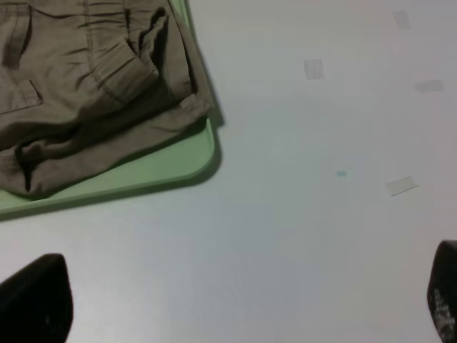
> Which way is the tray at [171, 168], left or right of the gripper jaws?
left
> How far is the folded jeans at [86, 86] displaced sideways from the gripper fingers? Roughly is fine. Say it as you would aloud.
left by five inches
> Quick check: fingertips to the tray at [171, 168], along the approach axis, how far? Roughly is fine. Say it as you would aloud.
eleven inches
